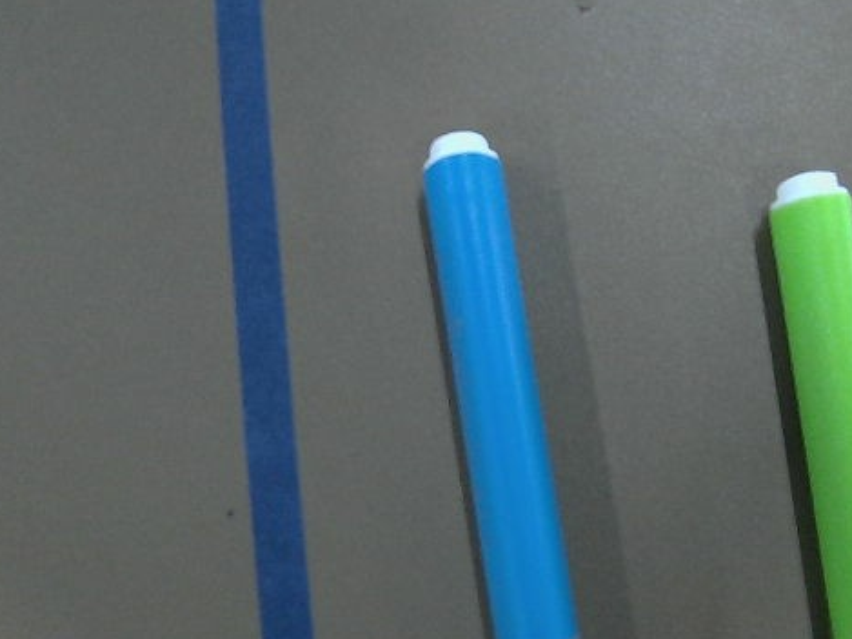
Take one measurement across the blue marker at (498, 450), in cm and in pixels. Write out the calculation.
Real span ~ 1.5 cm
Edge pixels: (467, 456), (546, 443)
Apparent span = sqrt((546 - 467)**2 + (456 - 443)**2) = 80 px
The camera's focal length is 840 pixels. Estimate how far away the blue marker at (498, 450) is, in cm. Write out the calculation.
Depth = focal length * real span / apparent span = 840 * 1.5 / 80 = 15.8 cm
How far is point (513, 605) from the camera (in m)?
0.149
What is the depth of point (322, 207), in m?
0.174
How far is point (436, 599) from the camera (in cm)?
16.2
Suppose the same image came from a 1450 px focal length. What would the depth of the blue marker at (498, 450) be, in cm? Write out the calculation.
Depth = focal length * real span / apparent span = 1450 * 1.5 / 80 = 27.2 cm
